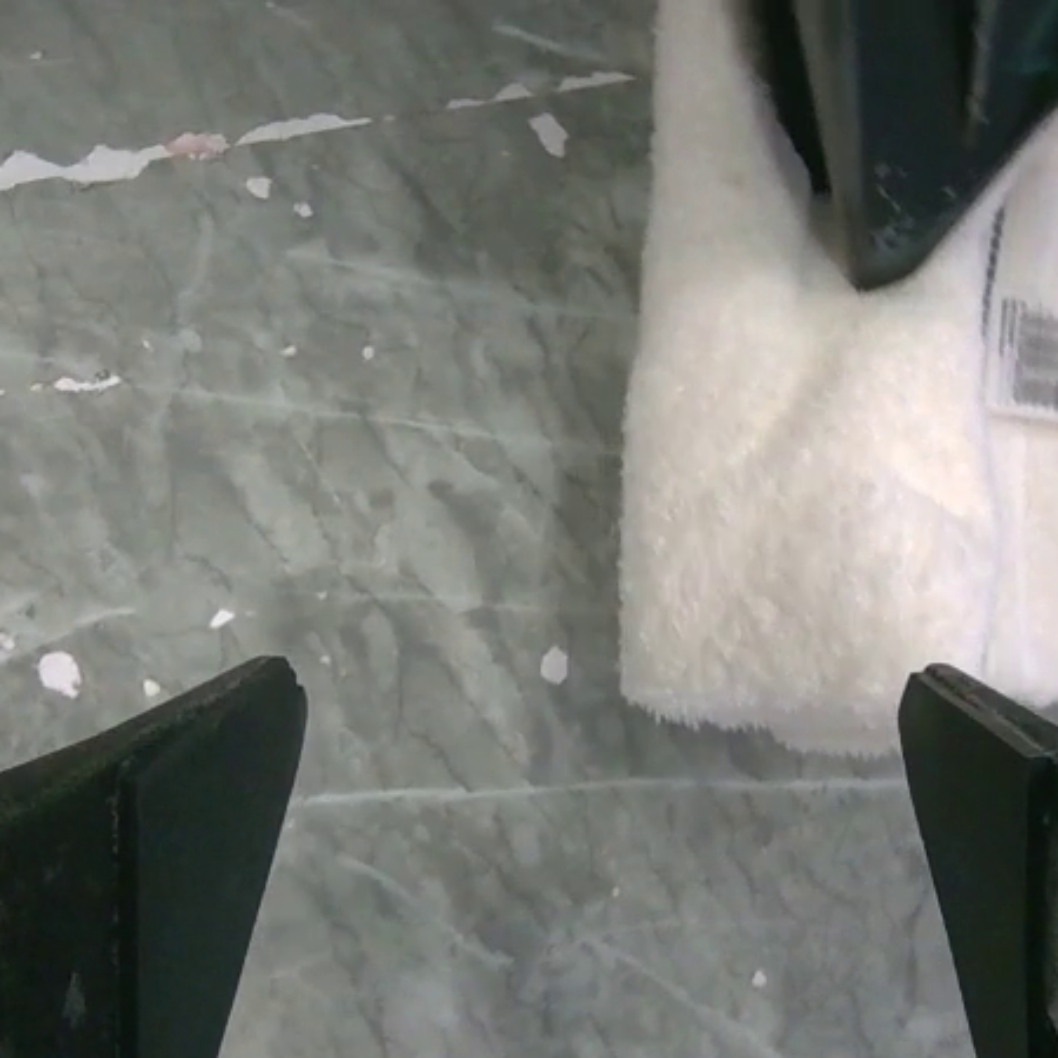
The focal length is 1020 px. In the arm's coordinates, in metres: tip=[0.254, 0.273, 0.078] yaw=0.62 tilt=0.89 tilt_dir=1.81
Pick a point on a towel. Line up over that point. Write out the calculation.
Towel: at (929, 457)
Going straight down, the gripper lands at: (473, 629)
Gap right in the image ~ 0.071 m
Gap up in the image ~ 0.034 m
Image right, in the arm's axes = (cos(yaw), sin(yaw)) = (cos(0.62), sin(0.62)) = (0.814, 0.581)
Image up, in the arm's axes = (-sin(yaw), cos(yaw)) = (-0.581, 0.814)
Move = gap right * image right + gap up * image up = 0.071 * (0.814, 0.581) + 0.034 * (-0.581, 0.814) = (0.038, 0.069) m
New position = tip + move = (0.254, 0.273) + (0.038, 0.069) = (0.292, 0.342) m
Distance to move = sqrt(0.038**2 + 0.069**2) = 0.079 m
Already lined up (within 0.02 m)? 0.079 >= 0.02, so no
